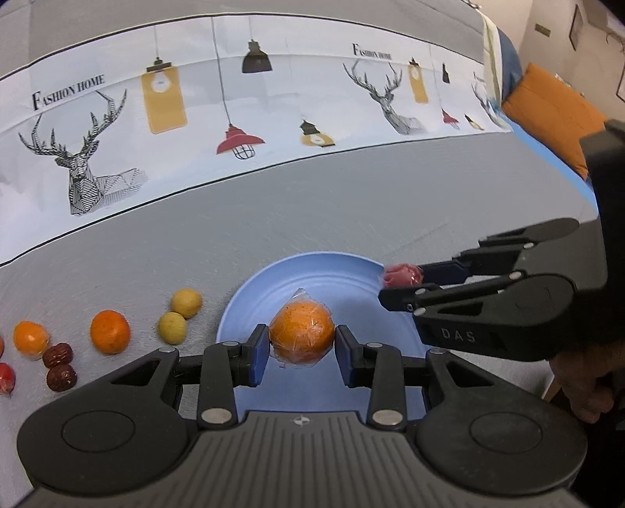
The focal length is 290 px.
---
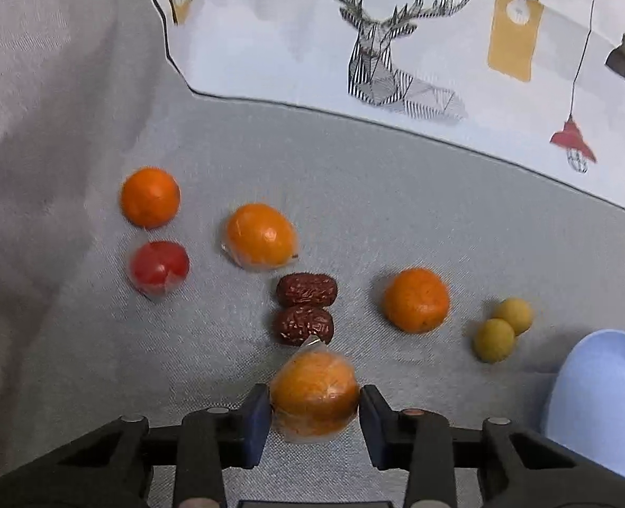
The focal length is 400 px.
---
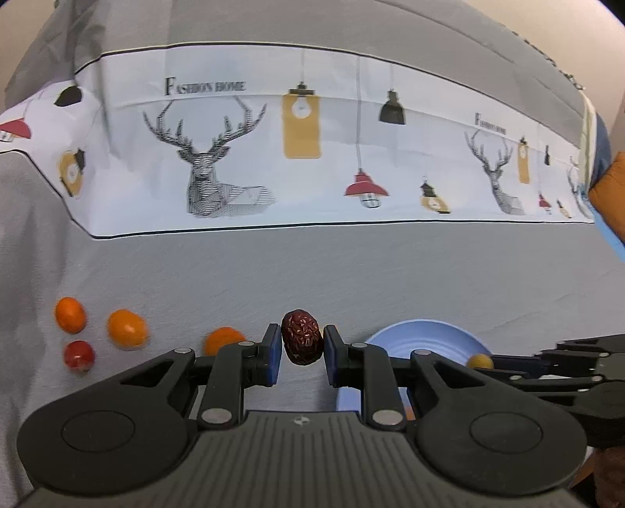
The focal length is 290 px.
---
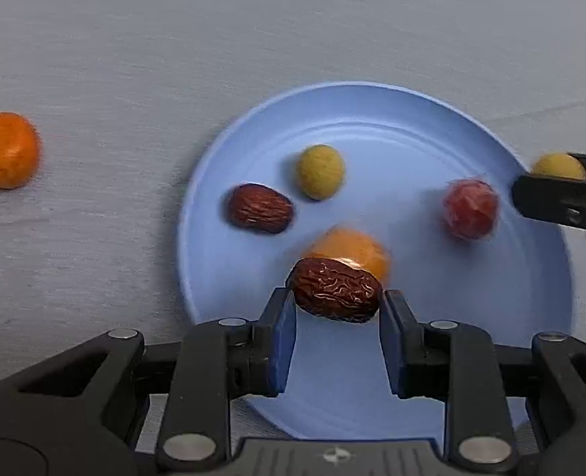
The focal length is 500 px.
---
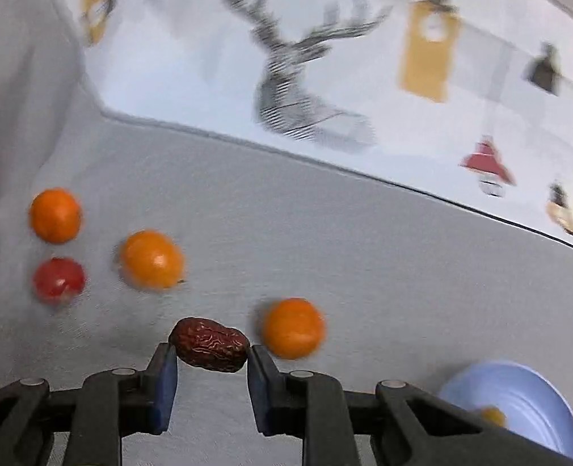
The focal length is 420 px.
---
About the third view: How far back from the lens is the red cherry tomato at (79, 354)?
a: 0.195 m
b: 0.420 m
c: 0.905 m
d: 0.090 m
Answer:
a
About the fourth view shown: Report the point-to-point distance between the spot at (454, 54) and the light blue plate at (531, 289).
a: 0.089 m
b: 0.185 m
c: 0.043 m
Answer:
b
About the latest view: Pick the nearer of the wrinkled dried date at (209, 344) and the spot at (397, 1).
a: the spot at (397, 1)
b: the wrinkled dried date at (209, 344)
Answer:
b
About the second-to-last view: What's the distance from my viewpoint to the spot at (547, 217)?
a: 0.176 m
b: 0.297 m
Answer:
a
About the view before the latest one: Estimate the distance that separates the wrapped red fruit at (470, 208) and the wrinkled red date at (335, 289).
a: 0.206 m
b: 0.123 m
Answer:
b
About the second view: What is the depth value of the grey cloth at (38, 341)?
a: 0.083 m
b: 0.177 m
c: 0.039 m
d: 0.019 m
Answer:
b
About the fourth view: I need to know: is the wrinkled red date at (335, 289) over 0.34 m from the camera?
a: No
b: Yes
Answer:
a
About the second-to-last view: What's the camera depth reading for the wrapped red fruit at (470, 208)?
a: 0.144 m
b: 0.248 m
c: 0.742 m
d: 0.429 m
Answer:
b
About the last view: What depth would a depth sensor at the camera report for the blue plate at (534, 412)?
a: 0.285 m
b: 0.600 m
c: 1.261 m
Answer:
a
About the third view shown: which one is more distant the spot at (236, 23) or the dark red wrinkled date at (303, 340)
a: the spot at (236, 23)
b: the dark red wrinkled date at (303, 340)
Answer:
a
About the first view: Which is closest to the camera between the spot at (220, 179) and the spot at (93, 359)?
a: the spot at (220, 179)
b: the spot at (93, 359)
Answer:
b
